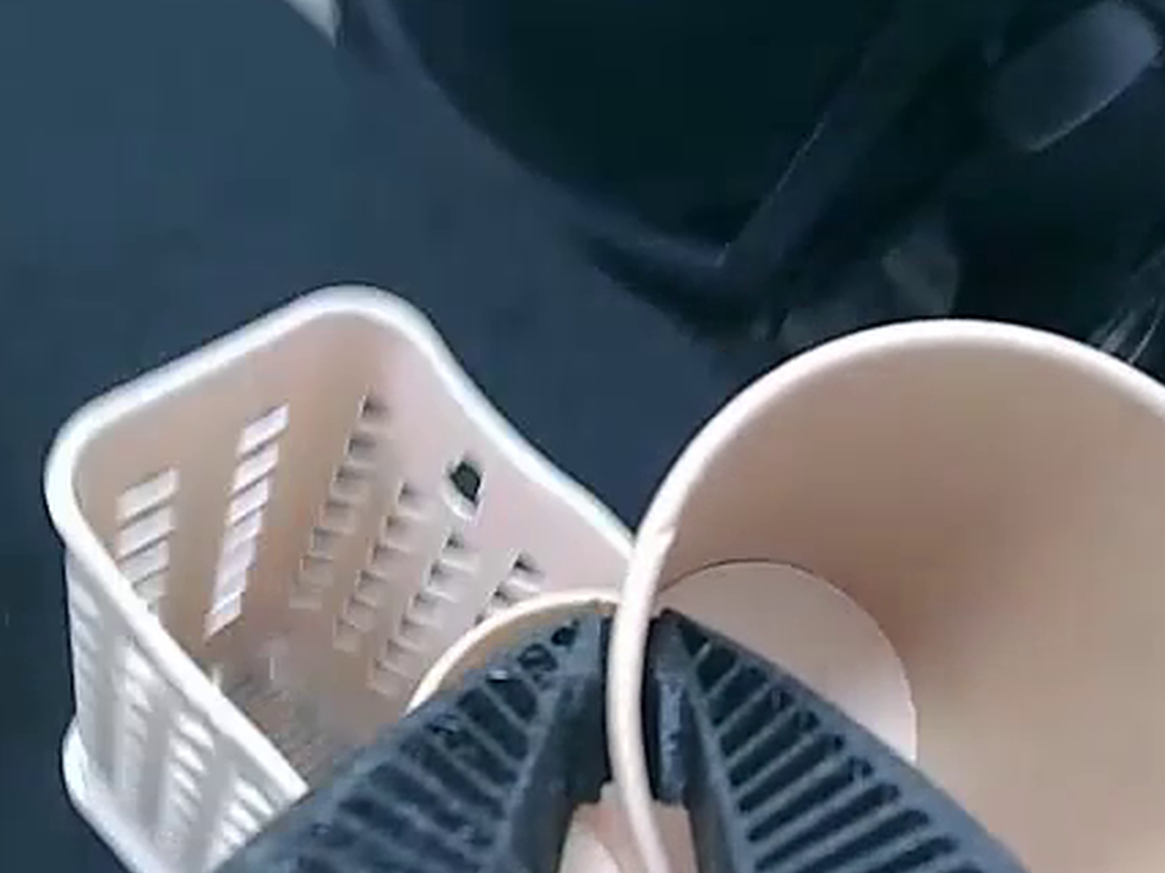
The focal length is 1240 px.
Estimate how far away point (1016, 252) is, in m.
0.915
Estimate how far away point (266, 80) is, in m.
0.434
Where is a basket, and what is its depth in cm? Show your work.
Position in the image: (304, 506)
Endpoints: (74, 696), (483, 400)
Apparent size = sqrt((483 - 74)^2 + (696 - 400)^2) = 505 px
True size: about 10.5 cm
Depth = focal length * true size / apparent size = 1240 * 10.5 / 505 = 25.8 cm
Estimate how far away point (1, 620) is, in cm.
32.1
